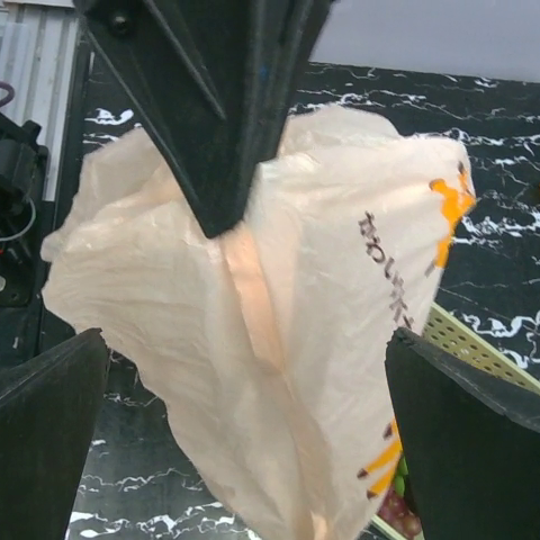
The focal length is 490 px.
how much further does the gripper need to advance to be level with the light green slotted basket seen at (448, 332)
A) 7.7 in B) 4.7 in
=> A) 7.7 in
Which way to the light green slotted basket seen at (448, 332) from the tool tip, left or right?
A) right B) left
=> A) right
